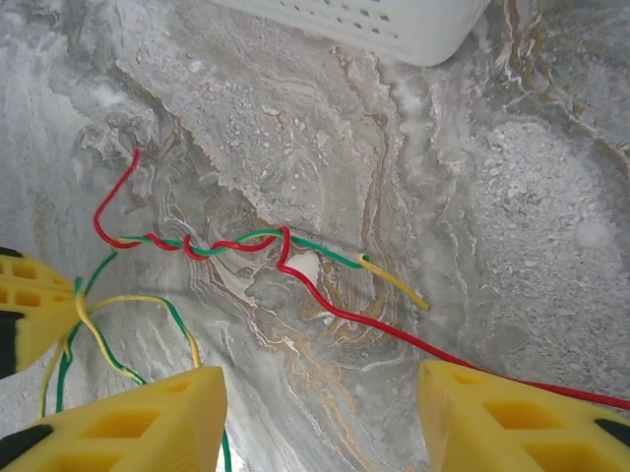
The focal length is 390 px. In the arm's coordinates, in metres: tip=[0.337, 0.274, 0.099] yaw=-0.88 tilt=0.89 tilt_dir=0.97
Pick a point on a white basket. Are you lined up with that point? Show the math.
White basket: at (414, 31)
Where the gripper would land if lowered vertically: (381, 387)
Error right in the image ≈ 0.036 m
Error up in the image ≈ 0.145 m
Image right, in the arm's axes = (cos(yaw), sin(yaw)) = (cos(-0.88), sin(-0.88)) = (0.637, -0.771)
Image up, in the arm's axes = (-sin(yaw), cos(yaw)) = (0.771, 0.637)
Move = error right · image right + error up · image up = 0.036 · (0.637, -0.771) + 0.145 · (0.771, 0.637) = (0.135, 0.065) m
Goal = tip + move = (0.337, 0.274) + (0.135, 0.065) = (0.472, 0.339) m
Distance to move = √(0.135² + 0.065²) = 0.150 m
Lined up (within 0.02 m)? 0.150 ≥ 0.02, so no
